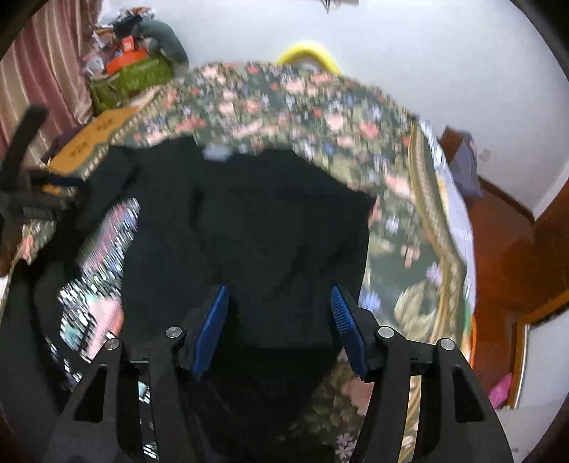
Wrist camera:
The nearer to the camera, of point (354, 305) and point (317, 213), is point (354, 305).
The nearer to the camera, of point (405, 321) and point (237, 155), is point (405, 321).
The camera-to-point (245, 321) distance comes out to 13.6 centimetres.
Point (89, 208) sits 18.0 centimetres from the camera.
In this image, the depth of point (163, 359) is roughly 5.9 centimetres.
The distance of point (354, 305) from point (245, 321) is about 7.4 centimetres.
